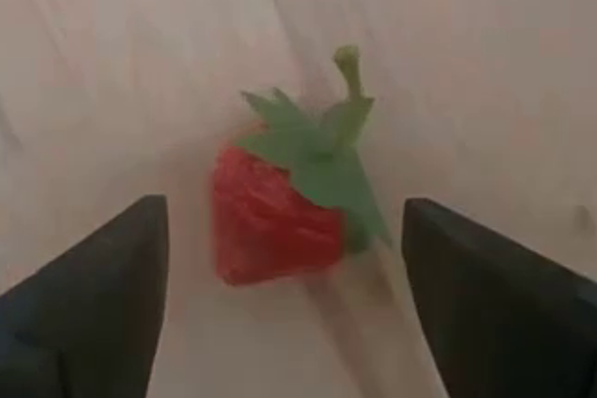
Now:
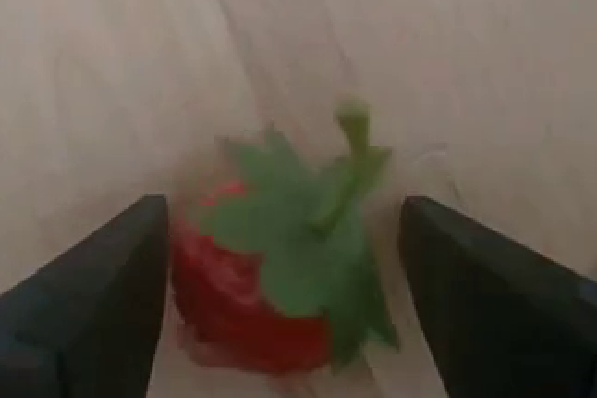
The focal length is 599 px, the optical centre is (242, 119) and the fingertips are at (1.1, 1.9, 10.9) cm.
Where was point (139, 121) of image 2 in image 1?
[202, 92]
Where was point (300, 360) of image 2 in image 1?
[318, 260]
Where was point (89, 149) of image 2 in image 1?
[161, 114]
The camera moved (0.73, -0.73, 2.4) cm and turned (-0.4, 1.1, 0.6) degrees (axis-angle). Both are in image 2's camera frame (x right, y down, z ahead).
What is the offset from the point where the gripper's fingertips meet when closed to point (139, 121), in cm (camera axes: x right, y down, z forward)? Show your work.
Match in image 1: (202, 92)
Lens distortion: small
With the camera's turn undone = (202, 92) rotated by (0.4, -1.1, -0.6) degrees = (190, 88)
Disparity in x = 190 − 139 = 51 px
Pixels from centre = 190 − 242 = -52 px
Depth = (focal length × move right − pixels from centre × move ahead) ÷ disparity = (599 × 0.73 − (-52) × 2.4) ÷ 51 = (437.27 − (-124.8)) ÷ 51 = 562.07 ÷ 51 = 11.0 cm
Right of the camera = (x − centre x) × depth ÷ focal length = (139 − 242) × 11.0 ÷ 599 = -1.9 cm
Down from the camera = (y − centre y) × depth ÷ focal length = (121 − 119) × 11.0 ÷ 599 = 0.0 cm
Offset = (right, down, depth) − fingertips = (-1.9, 0.0, 11.0) − (1.1, 1.9, 10.9) = (-3.0, -1.9, 0.1) cm
Between the fingers? maybe
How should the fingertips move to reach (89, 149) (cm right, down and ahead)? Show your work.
Match in image 1: (161, 114)
Lens distortion: small
With the camera's turn undone = (161, 114) rotated by (0.4, -1.1, -0.6) degrees = (149, 111)
Disparity in x = 149 − 89 = 60 px
Pixels from centre = 149 − 242 = -93 px
Depth = (focal length × move right − pixels from centre × move ahead) ÷ disparity = (599 × 0.73 − (-93) × 2.4) ÷ 60 = (437.27 − (-223.2)) ÷ 60 = 660.47 ÷ 60 = 11.0 cm
Right of the camera = (x − centre x) × depth ÷ focal length = (89 − 242) × 11.0 ÷ 599 = -2.8 cm
Down from the camera = (y − centre y) × depth ÷ focal length = (149 − 119) × 11.0 ÷ 599 = 0.6 cm
Offset = (right, down, depth) − fingertips = (-2.8, 0.6, 11.0) − (1.1, 1.9, 10.9) = (-3.9, -1.3, 0.1) cm
Between the fingers? maybe
